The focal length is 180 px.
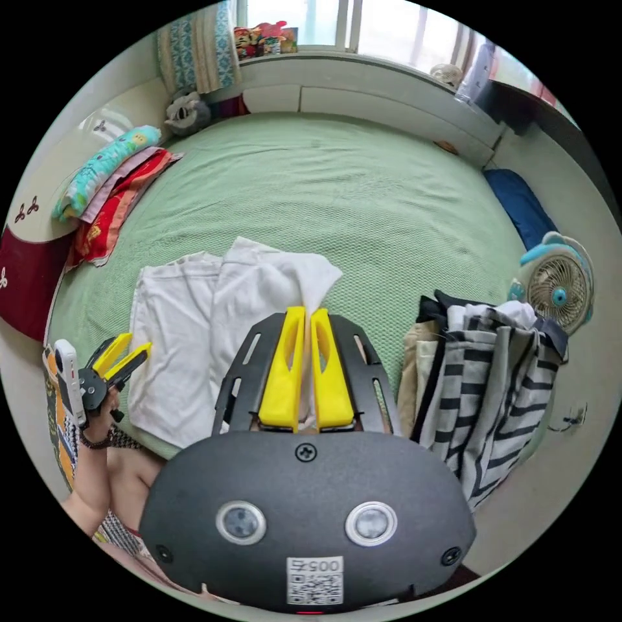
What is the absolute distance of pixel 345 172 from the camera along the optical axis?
0.454 m

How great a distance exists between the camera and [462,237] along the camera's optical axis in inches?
15.09

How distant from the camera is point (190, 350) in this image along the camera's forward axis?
0.277 m

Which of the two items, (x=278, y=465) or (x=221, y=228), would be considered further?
(x=221, y=228)

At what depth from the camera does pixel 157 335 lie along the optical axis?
27.9 cm

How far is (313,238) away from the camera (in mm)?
349

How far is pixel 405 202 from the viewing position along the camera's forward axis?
41.5 centimetres

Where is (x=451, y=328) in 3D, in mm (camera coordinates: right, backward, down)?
(171, -185, 17)

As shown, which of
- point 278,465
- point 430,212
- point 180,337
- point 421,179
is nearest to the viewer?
point 278,465

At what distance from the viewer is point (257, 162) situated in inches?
18.05

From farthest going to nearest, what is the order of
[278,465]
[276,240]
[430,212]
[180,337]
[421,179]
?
[421,179] > [430,212] > [276,240] > [180,337] > [278,465]

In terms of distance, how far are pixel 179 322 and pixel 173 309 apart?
0.106 feet

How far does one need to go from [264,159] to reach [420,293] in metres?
0.630

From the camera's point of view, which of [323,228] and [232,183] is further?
[232,183]

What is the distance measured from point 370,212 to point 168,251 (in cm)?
49.4

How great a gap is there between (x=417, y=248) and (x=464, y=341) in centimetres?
27.8

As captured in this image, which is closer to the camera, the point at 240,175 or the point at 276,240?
the point at 276,240

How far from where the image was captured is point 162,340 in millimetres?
278

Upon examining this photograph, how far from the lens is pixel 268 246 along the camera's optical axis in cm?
32.9

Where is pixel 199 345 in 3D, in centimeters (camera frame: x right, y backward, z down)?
(-20.1, -28.0, 5.4)

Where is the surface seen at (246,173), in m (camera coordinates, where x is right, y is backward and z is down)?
(-0.204, -0.433, -0.430)

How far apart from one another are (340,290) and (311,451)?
292 millimetres

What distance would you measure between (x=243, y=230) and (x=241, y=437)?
0.400 meters
